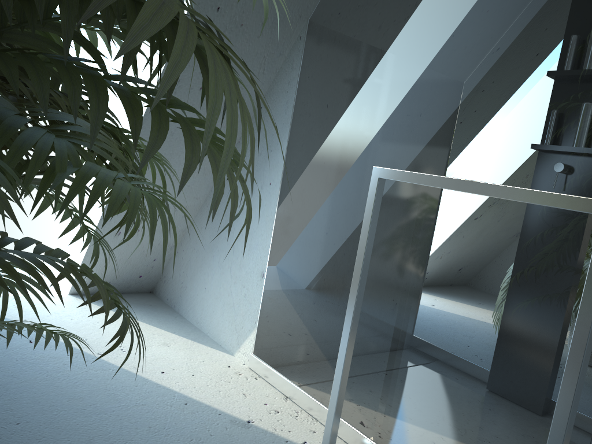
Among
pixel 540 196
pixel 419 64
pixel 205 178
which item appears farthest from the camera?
pixel 205 178

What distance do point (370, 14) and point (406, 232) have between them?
72cm

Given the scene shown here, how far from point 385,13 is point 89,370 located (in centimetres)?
156

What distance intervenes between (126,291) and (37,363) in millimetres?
964

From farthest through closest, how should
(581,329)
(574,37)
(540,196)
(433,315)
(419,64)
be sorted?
(419,64) > (433,315) > (574,37) > (540,196) > (581,329)

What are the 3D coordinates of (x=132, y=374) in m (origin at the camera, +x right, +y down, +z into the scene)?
(-0.58, 0.54, 1.82)

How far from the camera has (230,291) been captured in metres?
2.20

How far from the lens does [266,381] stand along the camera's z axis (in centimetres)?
195

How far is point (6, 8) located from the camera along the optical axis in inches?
13.8

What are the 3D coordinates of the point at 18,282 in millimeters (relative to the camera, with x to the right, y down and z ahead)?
(-305, 67, 564)

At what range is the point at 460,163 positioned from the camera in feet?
4.44

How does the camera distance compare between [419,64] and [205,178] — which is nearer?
[419,64]

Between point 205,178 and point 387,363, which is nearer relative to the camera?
point 387,363

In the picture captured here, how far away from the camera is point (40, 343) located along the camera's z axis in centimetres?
195

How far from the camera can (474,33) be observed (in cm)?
134

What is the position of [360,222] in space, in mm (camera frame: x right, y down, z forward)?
(204, 3, 1626)

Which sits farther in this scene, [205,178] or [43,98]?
[205,178]

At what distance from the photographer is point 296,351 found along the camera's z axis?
183 cm

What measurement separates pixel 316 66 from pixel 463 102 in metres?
0.66

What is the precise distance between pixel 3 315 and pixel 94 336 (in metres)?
1.12

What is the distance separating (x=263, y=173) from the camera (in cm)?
206

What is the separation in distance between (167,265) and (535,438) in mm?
1982

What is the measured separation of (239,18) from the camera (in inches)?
70.5
